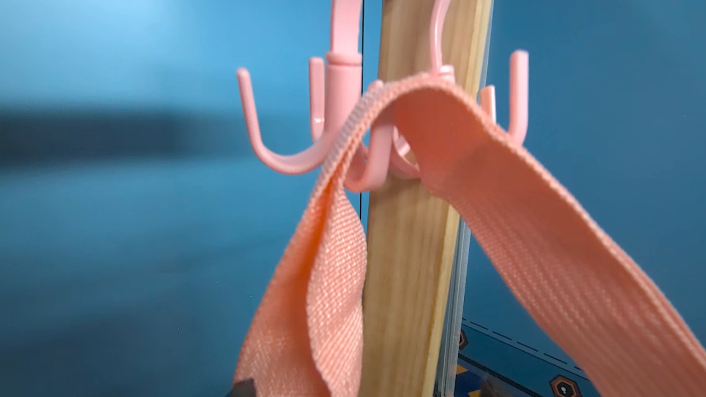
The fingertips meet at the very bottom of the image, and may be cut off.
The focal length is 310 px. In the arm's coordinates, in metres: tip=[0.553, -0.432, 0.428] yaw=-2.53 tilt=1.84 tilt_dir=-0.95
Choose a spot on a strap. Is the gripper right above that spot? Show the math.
Strap: pixel (587, 293)
Where the gripper would land: (370, 395)
Offset right in the picture ≈ 0.070 m
Offset up in the picture ≈ 0.013 m
Picture right, in the arm's axes = (cos(yaw), sin(yaw)) = (cos(-2.53), sin(-2.53)) = (-0.819, -0.574)
Picture up, in the arm's axes = (-sin(yaw), cos(yaw)) = (0.574, -0.819)
Move = offset right × picture right + offset up × picture up = 0.070 × (-0.819, -0.574) + 0.013 × (0.574, -0.819) = (-0.050, -0.051) m
Target = tip + move = (0.553, -0.432) + (-0.050, -0.051) = (0.503, -0.483) m
Distance to move = √((-0.050)² + (-0.051)²) = 0.071 m
Lined up (within 0.02 m)? 0.071 ≥ 0.02, so no
